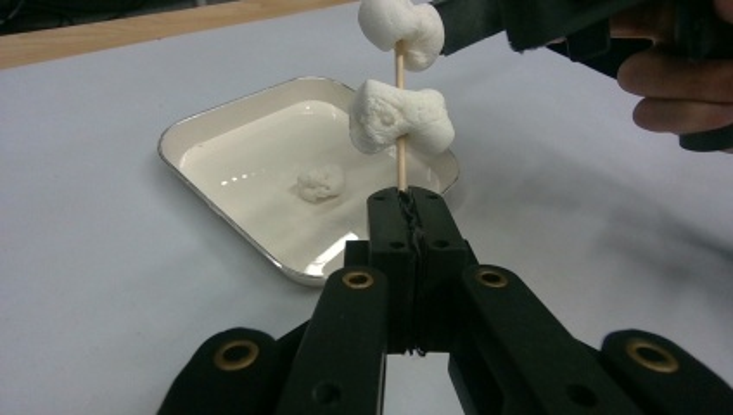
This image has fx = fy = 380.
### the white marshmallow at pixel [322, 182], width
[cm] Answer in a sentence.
The breadth of the white marshmallow at pixel [322, 182] is about 1.9 centimetres.

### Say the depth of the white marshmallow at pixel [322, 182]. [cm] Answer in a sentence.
Along the camera's viewing axis, the white marshmallow at pixel [322, 182] is 22.9 centimetres out.

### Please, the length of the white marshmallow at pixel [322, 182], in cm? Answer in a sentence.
Physically, the white marshmallow at pixel [322, 182] is about 2.9 centimetres in length.

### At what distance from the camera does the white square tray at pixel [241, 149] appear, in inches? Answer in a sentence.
Looking through the camera, the white square tray at pixel [241, 149] is about 10.0 inches away.

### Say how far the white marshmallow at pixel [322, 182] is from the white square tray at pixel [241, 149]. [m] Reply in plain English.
Straight-line distance, the white marshmallow at pixel [322, 182] to the white square tray at pixel [241, 149]: 0.067 metres.

